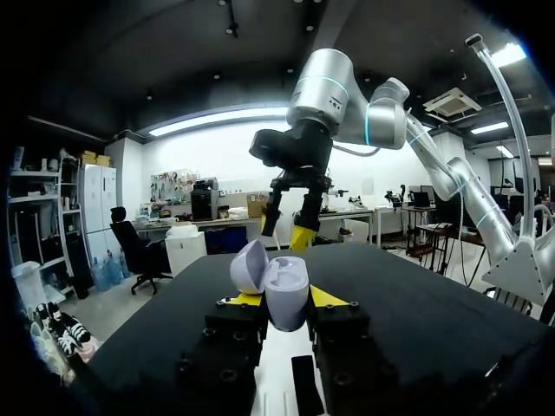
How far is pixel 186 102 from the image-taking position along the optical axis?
2.428 m

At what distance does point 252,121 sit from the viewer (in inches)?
119.68

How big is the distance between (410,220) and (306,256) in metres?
2.835

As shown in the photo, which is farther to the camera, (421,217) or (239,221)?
(421,217)

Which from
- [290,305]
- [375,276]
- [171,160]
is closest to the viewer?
[290,305]

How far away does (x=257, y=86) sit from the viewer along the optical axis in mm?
2540

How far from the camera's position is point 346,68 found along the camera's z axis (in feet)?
0.789

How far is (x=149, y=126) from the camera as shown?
2.461 m

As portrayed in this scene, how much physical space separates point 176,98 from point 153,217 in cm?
228.1

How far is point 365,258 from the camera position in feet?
1.776

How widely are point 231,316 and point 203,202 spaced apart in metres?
2.809

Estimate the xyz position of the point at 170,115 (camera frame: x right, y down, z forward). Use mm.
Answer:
(-2264, -1941, 2500)

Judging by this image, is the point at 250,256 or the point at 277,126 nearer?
the point at 250,256

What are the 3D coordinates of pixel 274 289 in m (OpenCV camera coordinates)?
(-0.009, 0.039, 0.094)

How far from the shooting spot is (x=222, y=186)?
3027 millimetres

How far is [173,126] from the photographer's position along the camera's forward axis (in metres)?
2.461

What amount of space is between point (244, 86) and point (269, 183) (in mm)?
1847

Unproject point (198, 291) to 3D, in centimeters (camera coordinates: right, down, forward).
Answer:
(-22.2, 17.7, 37.6)

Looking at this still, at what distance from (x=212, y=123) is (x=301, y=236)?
3.564 metres

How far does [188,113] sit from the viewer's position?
2.493 meters

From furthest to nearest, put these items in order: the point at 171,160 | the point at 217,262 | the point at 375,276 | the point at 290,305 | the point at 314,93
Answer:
the point at 171,160, the point at 217,262, the point at 375,276, the point at 314,93, the point at 290,305

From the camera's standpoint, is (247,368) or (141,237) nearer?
(247,368)

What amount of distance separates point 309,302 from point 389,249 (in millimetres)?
3389
